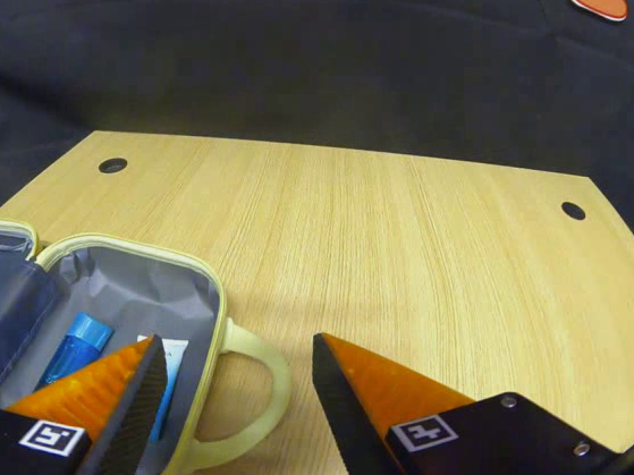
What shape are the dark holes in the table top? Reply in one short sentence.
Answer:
They look round.
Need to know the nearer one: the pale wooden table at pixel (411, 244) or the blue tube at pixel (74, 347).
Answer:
the blue tube
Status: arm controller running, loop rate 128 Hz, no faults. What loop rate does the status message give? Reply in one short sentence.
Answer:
The loop rate is 128 Hz.
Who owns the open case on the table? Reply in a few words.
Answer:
Can't tell from the photo.
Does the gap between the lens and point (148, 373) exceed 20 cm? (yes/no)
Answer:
no
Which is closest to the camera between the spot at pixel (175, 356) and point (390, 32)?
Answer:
the spot at pixel (175, 356)
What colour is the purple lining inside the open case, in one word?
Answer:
Grey.
